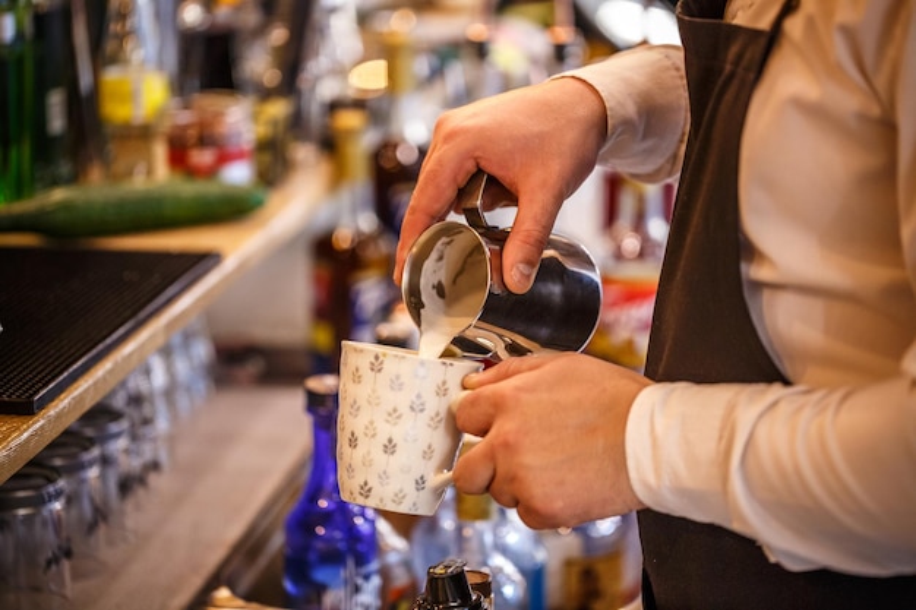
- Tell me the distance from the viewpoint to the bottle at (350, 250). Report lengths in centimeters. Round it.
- The camera is 222 cm from the bottle at (350, 250).
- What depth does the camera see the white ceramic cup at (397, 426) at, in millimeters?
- The camera is 1142 mm from the white ceramic cup at (397, 426).
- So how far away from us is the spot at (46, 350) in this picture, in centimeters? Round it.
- That's 138 cm.
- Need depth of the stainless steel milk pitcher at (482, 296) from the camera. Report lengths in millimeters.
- About 1198 mm from the camera.
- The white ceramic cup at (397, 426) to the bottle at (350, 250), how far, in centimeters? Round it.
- It's about 109 cm.
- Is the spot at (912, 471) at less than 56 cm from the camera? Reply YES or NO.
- NO
